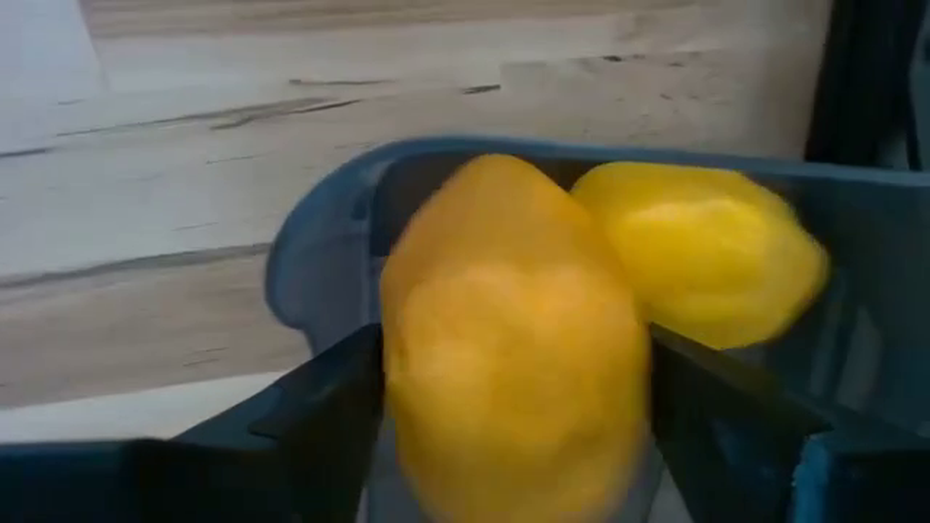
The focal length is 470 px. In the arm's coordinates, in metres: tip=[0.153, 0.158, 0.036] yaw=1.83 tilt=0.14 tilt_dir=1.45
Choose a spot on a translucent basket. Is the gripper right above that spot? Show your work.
Translucent basket: pixel (327, 218)
Where the gripper would land: (518, 341)
Gap right in the image: about -0.048 m
Gap up in the image: about 0.018 m
Image right, in the arm's axes = (cos(yaw), sin(yaw)) = (cos(1.83), sin(1.83)) = (-0.256, 0.967)
Image up, in the arm's axes = (-sin(yaw), cos(yaw)) = (-0.967, -0.256)
Move = gap right * image right + gap up * image up = -0.048 * (-0.256, 0.967) + 0.018 * (-0.967, -0.256) = (-0.005, -0.051) m
Target = tip + move = (0.153, 0.158) + (-0.005, -0.051) = (0.148, 0.107) m
Distance to move = sqrt((-0.005)^2 + (-0.051)^2) = 0.051 m
Lined up (within 0.02 m)? 0.051 >= 0.02, so no
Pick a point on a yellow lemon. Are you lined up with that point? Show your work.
Yellow lemon: pixel (507, 349)
Where the gripper would land: (518, 341)
Gap right in the image: about -0.007 m
Gap up in the image: about 0.012 m
Image right, in the arm's axes = (cos(yaw), sin(yaw)) = (cos(1.83), sin(1.83)) = (-0.256, 0.967)
Image up, in the arm's axes = (-sin(yaw), cos(yaw)) = (-0.967, -0.256)
Move = gap right * image right + gap up * image up = -0.007 * (-0.256, 0.967) + 0.012 * (-0.967, -0.256) = (-0.010, -0.010) m
Target = tip + move = (0.153, 0.158) + (-0.010, -0.010) = (0.143, 0.148) m
Distance to move = sqrt((-0.010)^2 + (-0.010)^2) = 0.014 m
Lined up (within 0.02 m)? 0.014 < 0.02, so yes
